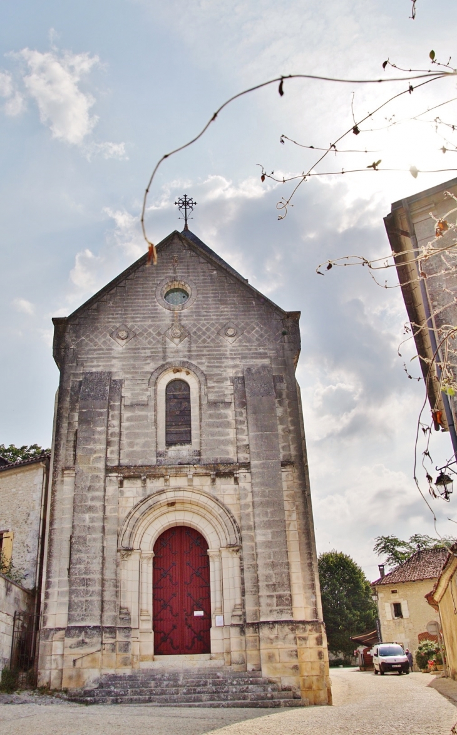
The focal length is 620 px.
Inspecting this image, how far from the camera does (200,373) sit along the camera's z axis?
49.5ft

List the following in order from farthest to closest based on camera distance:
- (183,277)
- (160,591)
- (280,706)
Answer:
(183,277) → (160,591) → (280,706)

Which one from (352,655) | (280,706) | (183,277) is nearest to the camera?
(280,706)

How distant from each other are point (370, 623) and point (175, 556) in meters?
39.2

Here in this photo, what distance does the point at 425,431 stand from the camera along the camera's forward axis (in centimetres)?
461

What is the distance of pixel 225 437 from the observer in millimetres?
14344

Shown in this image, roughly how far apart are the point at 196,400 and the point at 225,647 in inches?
213

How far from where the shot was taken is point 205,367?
49.9 ft

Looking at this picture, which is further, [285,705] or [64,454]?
[64,454]

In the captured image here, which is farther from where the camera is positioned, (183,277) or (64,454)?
(183,277)

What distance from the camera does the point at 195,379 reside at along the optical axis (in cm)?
1511

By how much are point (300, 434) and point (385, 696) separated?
5610mm

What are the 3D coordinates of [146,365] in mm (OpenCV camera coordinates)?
(-1984, -38, 15164)

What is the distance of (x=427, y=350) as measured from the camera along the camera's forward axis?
42.1 feet

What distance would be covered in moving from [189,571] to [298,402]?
179 inches

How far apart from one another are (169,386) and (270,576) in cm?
504

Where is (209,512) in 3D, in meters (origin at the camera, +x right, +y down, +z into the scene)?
(-0.42, 3.19, 13.73)

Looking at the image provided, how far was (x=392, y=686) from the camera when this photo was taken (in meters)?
15.8

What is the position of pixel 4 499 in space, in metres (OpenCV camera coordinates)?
(-5.75, 3.39, 16.05)

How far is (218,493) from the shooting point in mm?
13781

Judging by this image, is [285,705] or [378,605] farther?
[378,605]

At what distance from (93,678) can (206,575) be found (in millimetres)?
3036

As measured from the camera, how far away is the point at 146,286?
16.3 metres
